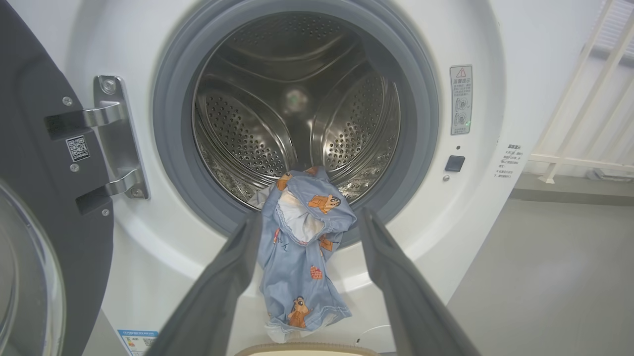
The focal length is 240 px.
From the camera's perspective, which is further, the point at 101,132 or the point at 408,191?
the point at 408,191

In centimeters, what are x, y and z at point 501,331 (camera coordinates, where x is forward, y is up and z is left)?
(62.9, -38.1, -49.3)

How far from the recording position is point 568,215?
4.106ft

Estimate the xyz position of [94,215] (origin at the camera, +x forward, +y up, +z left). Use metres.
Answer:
(0.228, -0.025, 0.221)

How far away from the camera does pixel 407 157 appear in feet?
1.063

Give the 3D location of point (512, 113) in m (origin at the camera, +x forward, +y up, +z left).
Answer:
(0.278, 0.091, -0.229)

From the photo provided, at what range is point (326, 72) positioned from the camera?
1.847 ft

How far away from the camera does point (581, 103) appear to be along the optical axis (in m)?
1.206

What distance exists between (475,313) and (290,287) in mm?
626

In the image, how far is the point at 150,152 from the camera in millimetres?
269

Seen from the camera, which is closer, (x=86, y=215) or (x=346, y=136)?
(x=86, y=215)

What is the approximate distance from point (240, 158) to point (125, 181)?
0.414m

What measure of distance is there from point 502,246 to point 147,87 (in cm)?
121.6

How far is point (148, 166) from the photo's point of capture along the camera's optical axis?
278mm

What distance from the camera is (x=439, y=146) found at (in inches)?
12.21

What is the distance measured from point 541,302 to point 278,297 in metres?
0.875

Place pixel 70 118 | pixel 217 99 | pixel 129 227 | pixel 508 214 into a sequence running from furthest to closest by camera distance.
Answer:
pixel 508 214 > pixel 217 99 > pixel 129 227 > pixel 70 118

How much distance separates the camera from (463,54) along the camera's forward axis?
0.256 m

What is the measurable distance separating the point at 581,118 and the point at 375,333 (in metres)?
1.667

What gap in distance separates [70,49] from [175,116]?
0.329 feet

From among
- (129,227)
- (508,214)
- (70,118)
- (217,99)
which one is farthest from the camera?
(508,214)

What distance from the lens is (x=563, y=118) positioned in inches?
49.24

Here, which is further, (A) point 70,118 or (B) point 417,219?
(B) point 417,219
